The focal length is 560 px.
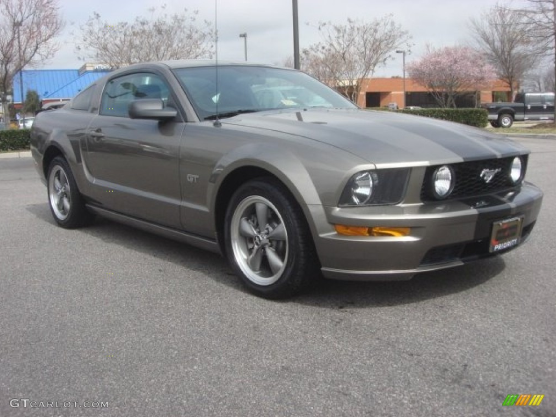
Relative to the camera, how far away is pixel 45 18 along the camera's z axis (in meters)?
20.2

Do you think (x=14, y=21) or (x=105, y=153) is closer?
(x=105, y=153)

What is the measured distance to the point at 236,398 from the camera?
7.69 ft

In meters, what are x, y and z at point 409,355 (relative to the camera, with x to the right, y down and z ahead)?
(0.63, 0.70, 2.67)

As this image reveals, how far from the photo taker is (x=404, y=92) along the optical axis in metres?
52.6

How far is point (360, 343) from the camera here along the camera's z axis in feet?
9.22

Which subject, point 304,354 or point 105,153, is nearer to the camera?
point 304,354

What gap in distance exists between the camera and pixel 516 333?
2866 millimetres

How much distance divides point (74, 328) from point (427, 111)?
945 inches

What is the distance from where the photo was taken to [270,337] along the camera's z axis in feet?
9.60

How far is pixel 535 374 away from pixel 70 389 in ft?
6.70

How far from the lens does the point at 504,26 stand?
36925 millimetres

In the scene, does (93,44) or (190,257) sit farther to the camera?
(93,44)

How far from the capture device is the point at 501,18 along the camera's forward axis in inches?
1446

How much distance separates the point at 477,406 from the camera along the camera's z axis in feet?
7.26

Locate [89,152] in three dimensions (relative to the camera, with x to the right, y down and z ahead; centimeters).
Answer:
(-168, -50, 497)

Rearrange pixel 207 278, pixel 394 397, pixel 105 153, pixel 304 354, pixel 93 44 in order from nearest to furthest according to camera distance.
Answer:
pixel 394 397
pixel 304 354
pixel 207 278
pixel 105 153
pixel 93 44

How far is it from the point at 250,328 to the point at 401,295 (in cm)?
100

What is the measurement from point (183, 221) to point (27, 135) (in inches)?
610

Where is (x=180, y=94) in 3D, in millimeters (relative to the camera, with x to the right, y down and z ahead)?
(-719, -838, 4114)

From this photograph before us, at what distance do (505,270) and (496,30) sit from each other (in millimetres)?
41231

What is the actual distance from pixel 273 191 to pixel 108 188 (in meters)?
2.03

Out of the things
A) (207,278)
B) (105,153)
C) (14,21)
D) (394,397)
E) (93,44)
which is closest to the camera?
(394,397)
